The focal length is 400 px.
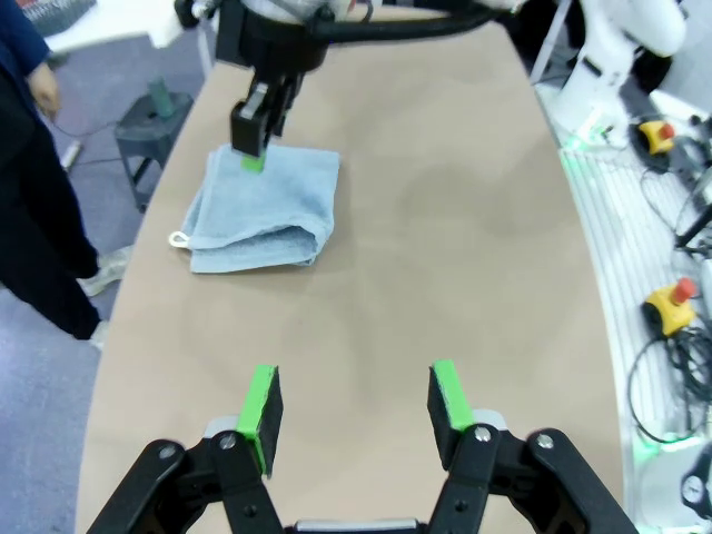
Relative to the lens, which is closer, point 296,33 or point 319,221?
point 296,33

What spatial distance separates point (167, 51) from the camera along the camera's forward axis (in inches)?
86.02

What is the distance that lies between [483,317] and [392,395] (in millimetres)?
137

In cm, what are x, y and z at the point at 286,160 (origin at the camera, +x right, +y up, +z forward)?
(-9.3, 15.5, 53.1)

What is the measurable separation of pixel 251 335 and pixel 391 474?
200 millimetres

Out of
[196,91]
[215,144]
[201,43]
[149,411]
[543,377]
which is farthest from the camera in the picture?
[196,91]

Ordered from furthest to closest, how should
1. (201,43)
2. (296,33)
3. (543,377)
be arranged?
(201,43) → (543,377) → (296,33)

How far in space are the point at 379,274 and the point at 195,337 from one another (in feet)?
0.711

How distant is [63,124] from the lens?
1.847 metres

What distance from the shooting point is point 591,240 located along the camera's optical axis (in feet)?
2.210

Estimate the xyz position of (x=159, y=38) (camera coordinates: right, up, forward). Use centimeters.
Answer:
(-16.2, 19.6, 26.8)

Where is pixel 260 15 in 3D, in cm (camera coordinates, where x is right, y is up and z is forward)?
(-6.7, 18.4, 24.0)

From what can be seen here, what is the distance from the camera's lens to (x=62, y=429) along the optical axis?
1106 millimetres

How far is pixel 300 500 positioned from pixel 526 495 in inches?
11.89

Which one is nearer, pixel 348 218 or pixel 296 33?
pixel 296 33

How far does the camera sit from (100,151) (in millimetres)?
1730

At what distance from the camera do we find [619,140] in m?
0.775

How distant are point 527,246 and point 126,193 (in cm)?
171.9

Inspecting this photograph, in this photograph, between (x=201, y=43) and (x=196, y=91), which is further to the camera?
(x=196, y=91)

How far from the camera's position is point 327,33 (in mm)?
242

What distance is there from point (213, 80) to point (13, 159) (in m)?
0.557

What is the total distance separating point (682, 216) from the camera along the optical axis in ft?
2.396

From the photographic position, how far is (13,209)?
0.688 m
